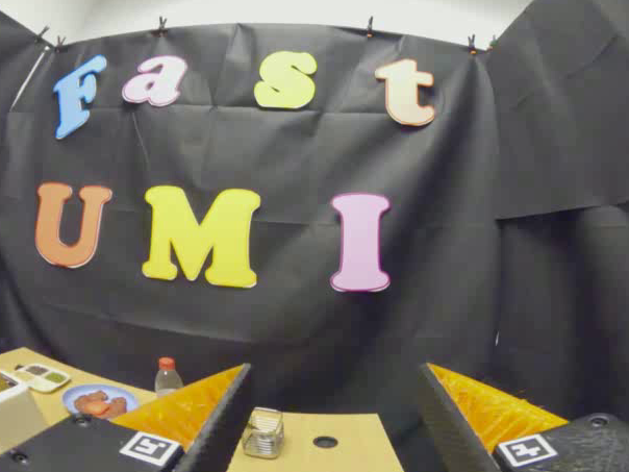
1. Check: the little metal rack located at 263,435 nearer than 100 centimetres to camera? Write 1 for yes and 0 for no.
1
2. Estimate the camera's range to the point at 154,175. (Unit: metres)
About 0.94 metres.
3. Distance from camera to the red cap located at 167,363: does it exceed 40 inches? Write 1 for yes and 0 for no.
0
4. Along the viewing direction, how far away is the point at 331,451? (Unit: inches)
About 23 inches.
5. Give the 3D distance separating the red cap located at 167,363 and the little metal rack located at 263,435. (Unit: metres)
About 0.26 metres.
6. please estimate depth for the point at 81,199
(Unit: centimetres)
About 93 centimetres.
